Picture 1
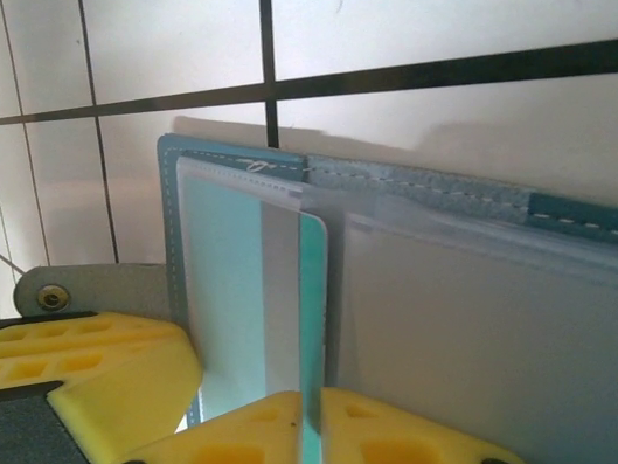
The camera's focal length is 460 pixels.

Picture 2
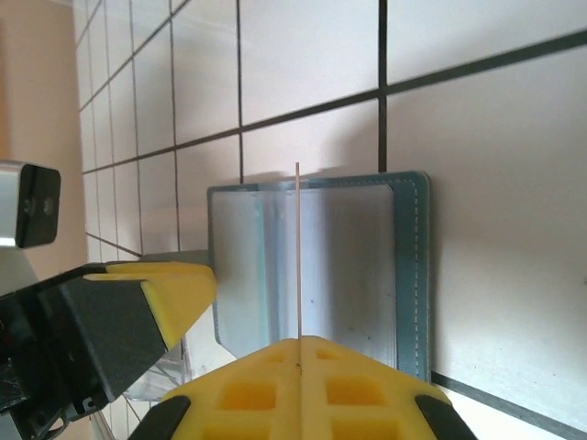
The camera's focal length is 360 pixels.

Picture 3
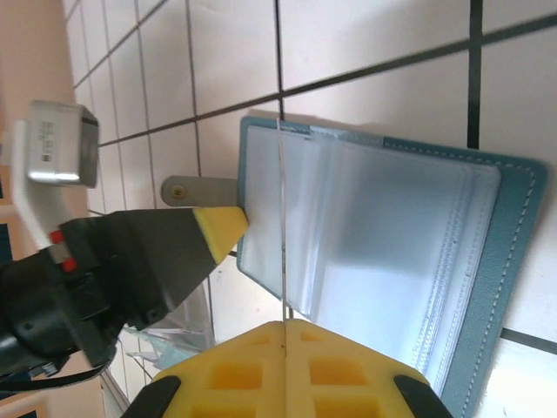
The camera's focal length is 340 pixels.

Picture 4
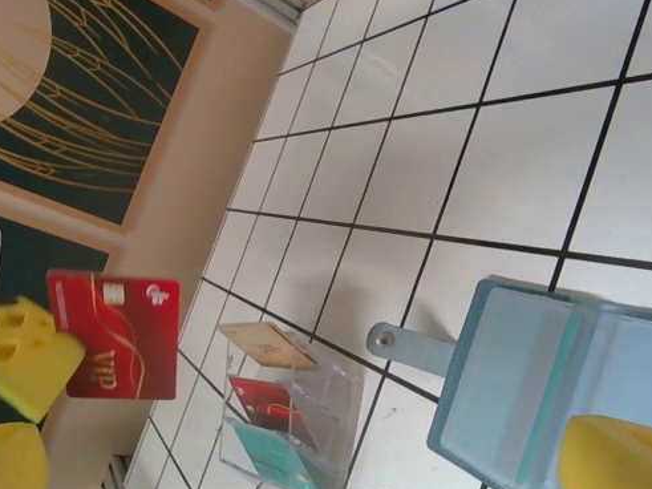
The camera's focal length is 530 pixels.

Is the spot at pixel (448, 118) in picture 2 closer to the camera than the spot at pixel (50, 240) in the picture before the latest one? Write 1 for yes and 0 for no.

1

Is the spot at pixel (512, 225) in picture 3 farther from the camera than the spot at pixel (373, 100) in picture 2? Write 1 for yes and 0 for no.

0

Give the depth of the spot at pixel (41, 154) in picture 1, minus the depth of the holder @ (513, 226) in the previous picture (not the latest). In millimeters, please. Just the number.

118

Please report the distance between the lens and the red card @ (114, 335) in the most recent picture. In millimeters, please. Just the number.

225

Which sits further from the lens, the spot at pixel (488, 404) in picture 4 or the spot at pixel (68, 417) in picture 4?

spot at pixel (68, 417) in picture 4

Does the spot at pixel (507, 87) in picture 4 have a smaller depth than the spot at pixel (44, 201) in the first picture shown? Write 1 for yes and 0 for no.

0

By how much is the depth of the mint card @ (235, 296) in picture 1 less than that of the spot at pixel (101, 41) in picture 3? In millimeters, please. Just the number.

301

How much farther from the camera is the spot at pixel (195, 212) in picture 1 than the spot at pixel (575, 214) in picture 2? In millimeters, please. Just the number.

29

